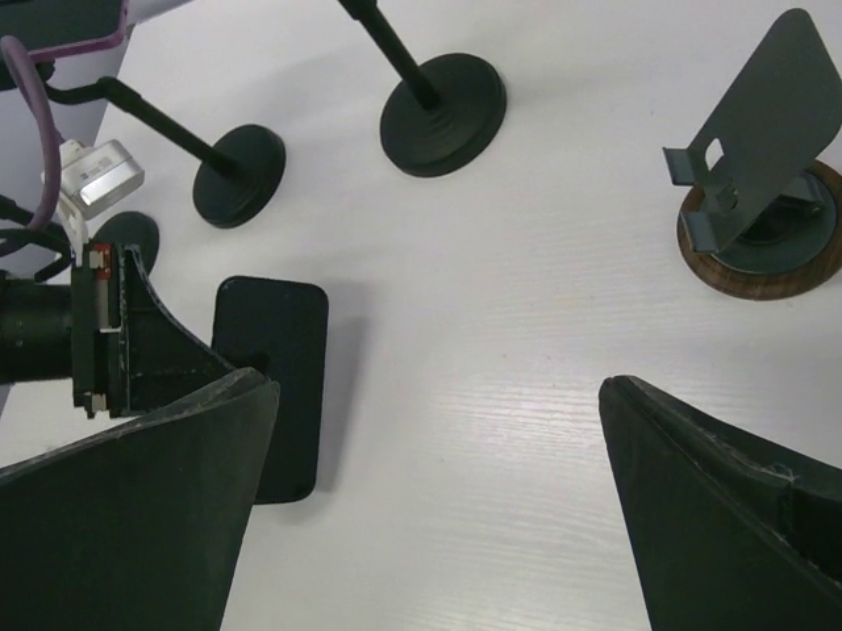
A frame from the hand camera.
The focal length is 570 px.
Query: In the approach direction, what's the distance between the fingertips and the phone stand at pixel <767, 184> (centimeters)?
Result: Approximately 12.3 centimeters.
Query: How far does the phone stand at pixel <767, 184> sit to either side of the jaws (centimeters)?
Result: For the phone stand at pixel <767, 184>: 14.6 centimeters right.
